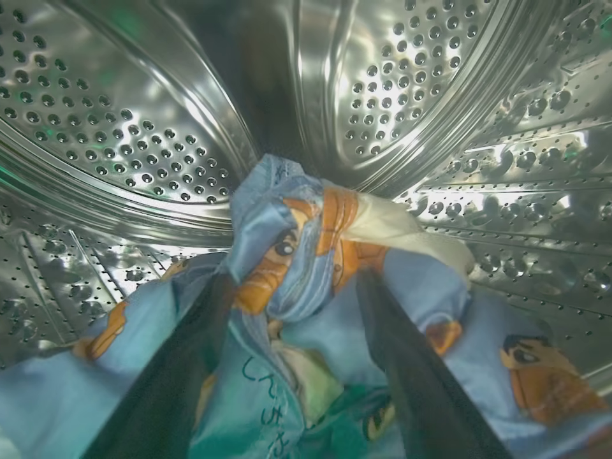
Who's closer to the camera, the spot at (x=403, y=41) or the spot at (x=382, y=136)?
The spot at (x=403, y=41).
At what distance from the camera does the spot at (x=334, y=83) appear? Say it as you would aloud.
Twenty-five centimetres.
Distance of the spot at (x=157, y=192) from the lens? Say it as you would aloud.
Twenty-seven centimetres.
